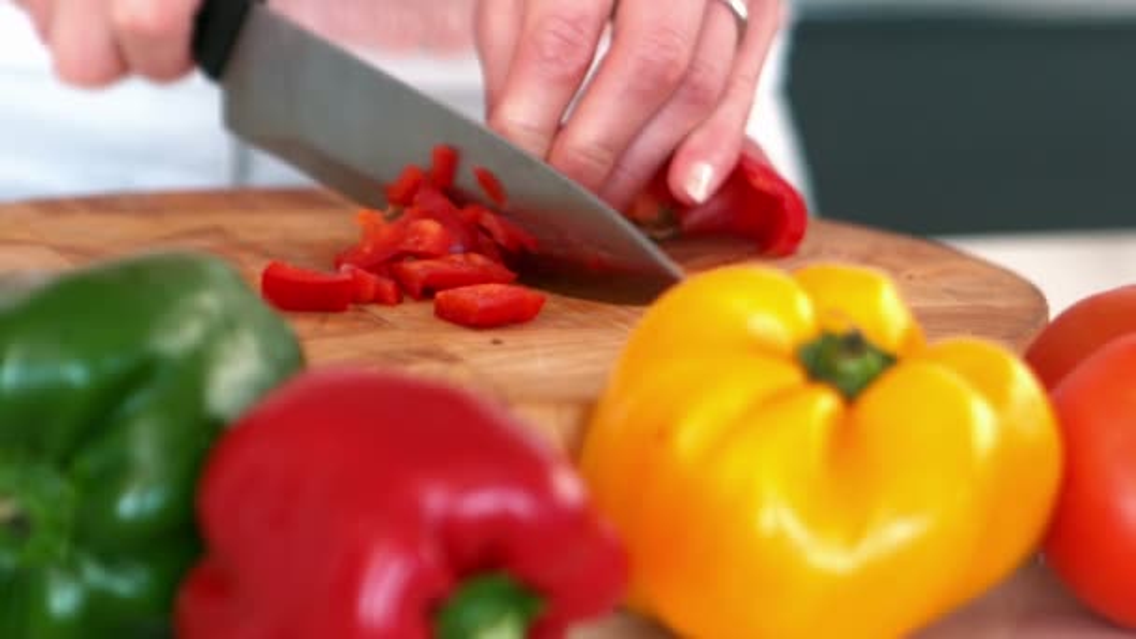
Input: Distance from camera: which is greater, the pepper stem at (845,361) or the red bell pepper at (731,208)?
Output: The red bell pepper.
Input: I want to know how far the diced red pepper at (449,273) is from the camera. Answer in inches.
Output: Around 26.2 inches.
